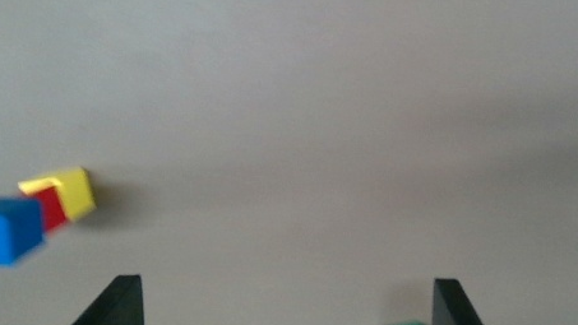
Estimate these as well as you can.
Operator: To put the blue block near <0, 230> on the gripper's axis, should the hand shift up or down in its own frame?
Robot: down
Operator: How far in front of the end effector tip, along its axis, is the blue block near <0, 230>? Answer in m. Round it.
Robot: 0.28 m
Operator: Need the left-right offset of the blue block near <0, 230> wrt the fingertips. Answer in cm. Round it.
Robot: 28 cm left
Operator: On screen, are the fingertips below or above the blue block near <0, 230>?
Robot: below
